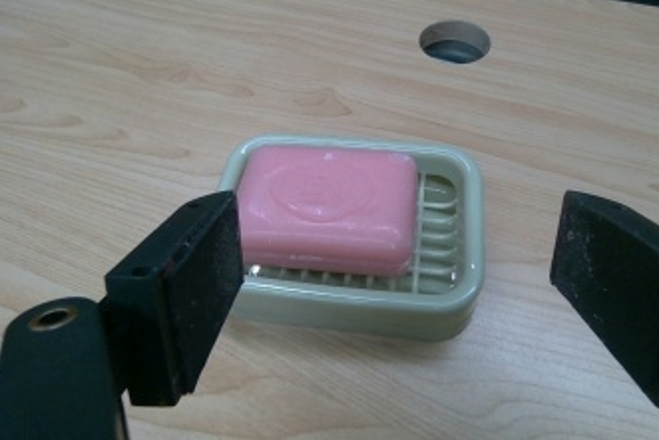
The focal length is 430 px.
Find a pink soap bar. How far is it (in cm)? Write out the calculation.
Pixel: (329, 198)
Endpoints: (323, 270), (329, 147)
Apparent span = √((329 - 323)² + (270 - 147)²) = 123 px
True span ≈ 5.6 cm
Depth = focal length × true span / apparent span = 430 × 5.6 / 123 = 19.6 cm
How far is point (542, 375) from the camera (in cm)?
18.0
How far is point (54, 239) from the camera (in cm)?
22.6
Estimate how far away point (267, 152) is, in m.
0.20
